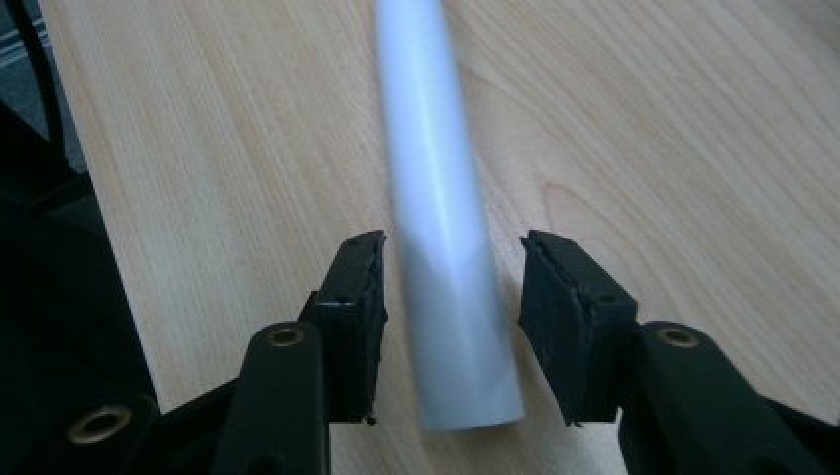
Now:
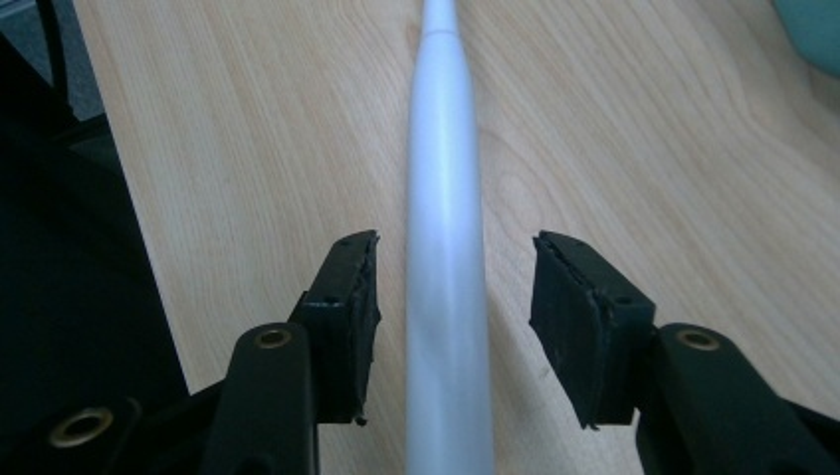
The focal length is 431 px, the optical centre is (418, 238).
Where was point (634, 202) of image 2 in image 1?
[754, 268]
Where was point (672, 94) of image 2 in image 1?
[781, 127]
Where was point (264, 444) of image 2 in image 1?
on the gripper
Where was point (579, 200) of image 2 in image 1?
[683, 268]
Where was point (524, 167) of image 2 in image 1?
[607, 228]
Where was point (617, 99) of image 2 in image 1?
[712, 138]
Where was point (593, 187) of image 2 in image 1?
[698, 250]
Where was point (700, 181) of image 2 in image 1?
[836, 235]
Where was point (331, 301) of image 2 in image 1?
on the gripper
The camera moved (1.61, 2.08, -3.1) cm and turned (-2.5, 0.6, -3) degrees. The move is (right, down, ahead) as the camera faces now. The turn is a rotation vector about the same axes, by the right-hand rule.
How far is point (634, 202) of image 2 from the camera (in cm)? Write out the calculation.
In image 1: (754, 268)
Lens distortion: small
Corrected for the turn = (754, 268) rotated by (2.5, -0.6, 3) degrees = (744, 266)
Parallax in x = 744 - 634 = 110 px
Pixels from centre = 744 - 418 = 326 px
Depth = (focal length * move right - pixels from centre * move ahead) / parallax = (431 * 1.61 - 326 * (-3.1)) / 110 = (693.91 - (-1010.6)) / 110 = 1704.51 / 110 = 15.5 cm
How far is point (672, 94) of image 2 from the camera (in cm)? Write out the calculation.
In image 1: (781, 127)
Lens distortion: small
Corrected for the turn = (781, 127) rotated by (2.5, -0.6, 3) degrees = (783, 127)
Parallax in x = 783 - 672 = 111 px
Pixels from centre = 783 - 418 = 365 px
Depth = (focal length * move right - pixels from centre * move ahead) / parallax = (431 * 1.61 - 365 * (-3.1)) / 111 = (693.91 - (-1131.5)) / 111 = 1825.41 / 111 = 16.4 cm
